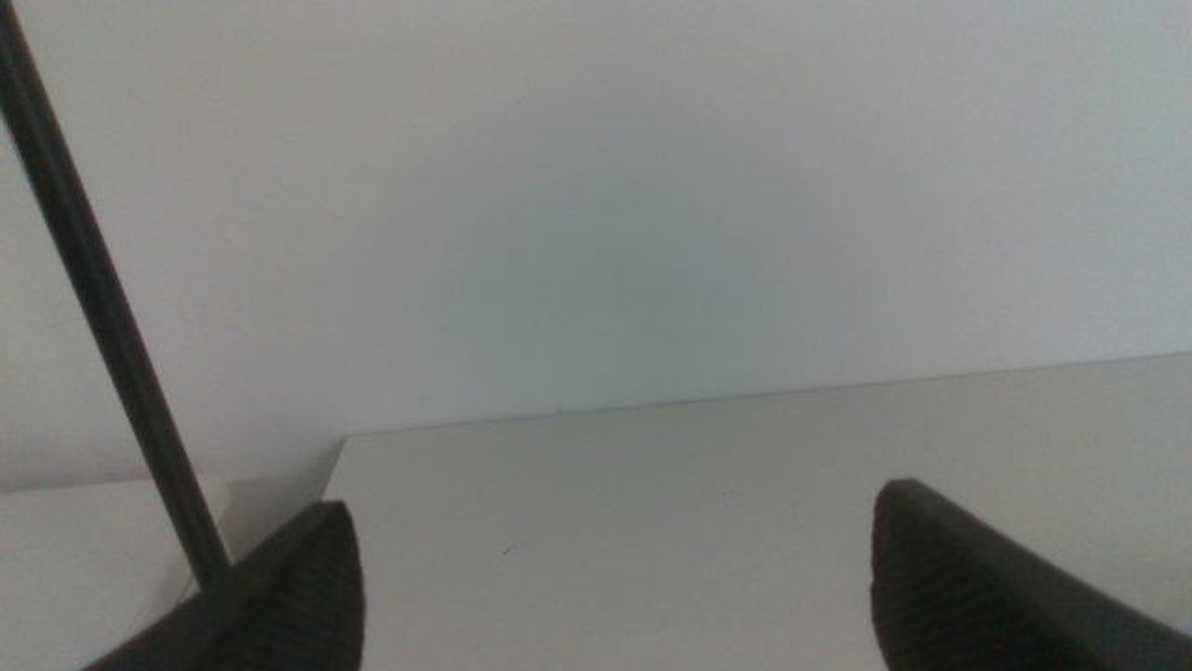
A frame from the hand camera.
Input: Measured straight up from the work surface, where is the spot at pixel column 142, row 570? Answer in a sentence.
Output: Measured up from the work surface, the spot at pixel column 142, row 570 is at 0.0 centimeters.
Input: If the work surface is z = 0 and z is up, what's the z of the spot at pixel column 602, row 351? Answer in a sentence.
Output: The spot at pixel column 602, row 351 is 5.8 centimeters above the work surface.
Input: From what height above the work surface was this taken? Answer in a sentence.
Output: The lens's height over the work surface is 37.0 centimeters.
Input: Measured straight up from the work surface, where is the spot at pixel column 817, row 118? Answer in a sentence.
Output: The spot at pixel column 817, row 118 is 22.6 centimeters above the work surface.
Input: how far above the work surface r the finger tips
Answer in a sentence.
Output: The fingertips are 28.8 centimeters off the work surface.
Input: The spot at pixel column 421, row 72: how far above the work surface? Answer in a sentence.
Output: Relative to the work surface, the height of the spot at pixel column 421, row 72 is 28.4 centimeters.
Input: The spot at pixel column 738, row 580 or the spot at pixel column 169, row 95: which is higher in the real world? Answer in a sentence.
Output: The one that's higher is the spot at pixel column 169, row 95.
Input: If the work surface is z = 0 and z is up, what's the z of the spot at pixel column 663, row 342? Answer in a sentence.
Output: Relative to the work surface, the height of the spot at pixel column 663, row 342 is 6.2 centimeters.
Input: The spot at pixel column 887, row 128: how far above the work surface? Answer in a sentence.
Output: The spot at pixel column 887, row 128 is 21.4 centimeters above the work surface.
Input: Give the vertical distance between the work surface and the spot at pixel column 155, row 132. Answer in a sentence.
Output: The spot at pixel column 155, row 132 is 26.2 centimeters above the work surface.
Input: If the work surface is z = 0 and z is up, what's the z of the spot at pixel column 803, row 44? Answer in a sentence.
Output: Measured up from the work surface, the spot at pixel column 803, row 44 is at 27.7 centimeters.
